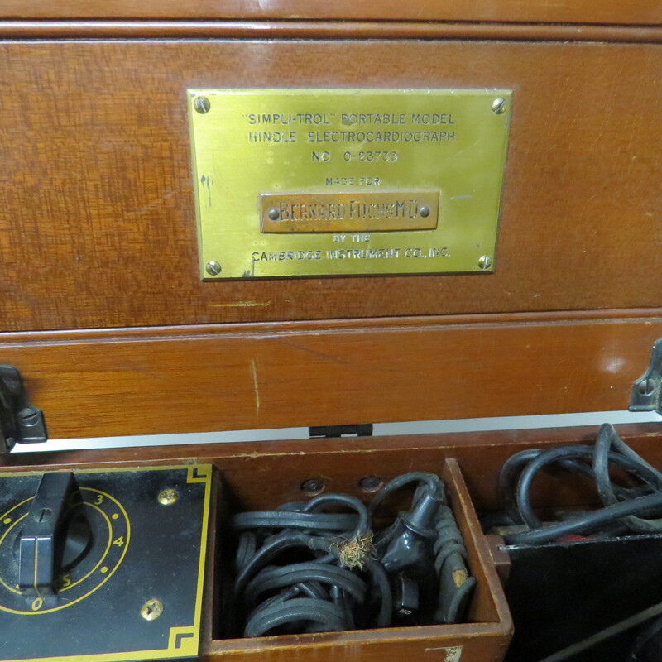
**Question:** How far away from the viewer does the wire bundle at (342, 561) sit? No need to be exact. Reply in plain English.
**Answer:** 31 cm or so.

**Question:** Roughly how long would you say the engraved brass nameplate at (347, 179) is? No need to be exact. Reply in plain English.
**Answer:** I'd guess 10 cm.

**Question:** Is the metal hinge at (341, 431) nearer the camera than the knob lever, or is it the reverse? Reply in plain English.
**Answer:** The knob lever.

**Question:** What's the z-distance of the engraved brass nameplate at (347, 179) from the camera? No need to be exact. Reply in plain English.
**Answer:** Approximately 30 cm.

